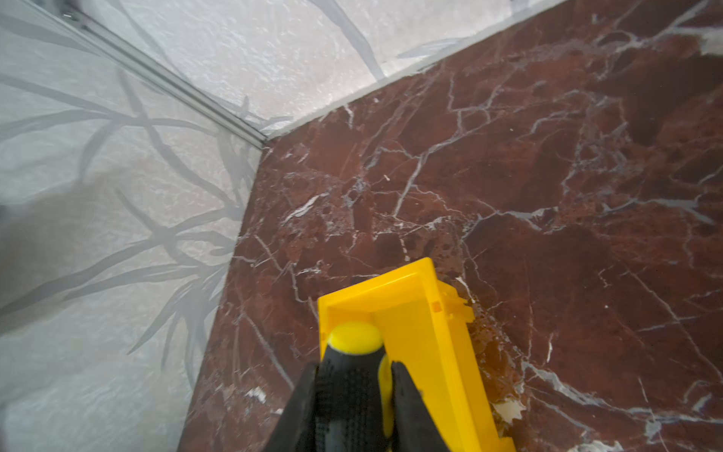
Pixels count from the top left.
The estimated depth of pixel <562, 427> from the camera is 7.1 inches.
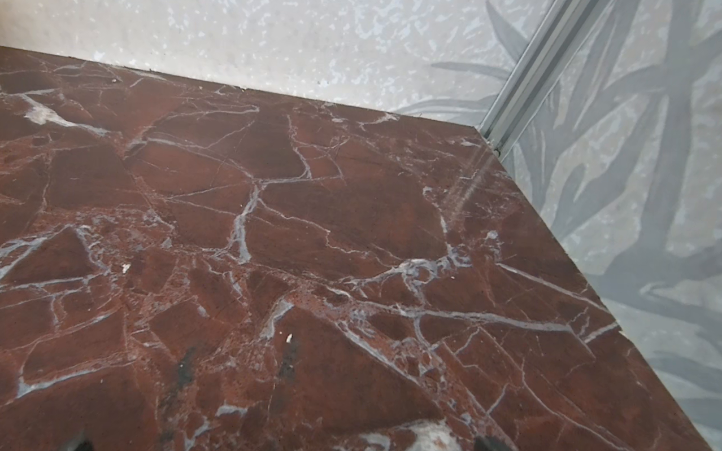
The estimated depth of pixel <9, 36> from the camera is 12.8 inches.
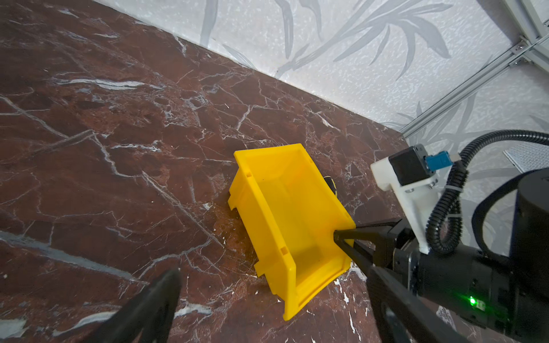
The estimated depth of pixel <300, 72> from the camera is 22.0 inches.
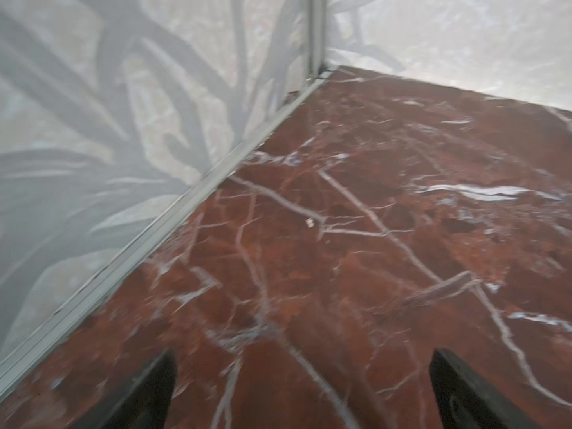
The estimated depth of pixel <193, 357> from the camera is 6.5 inches.
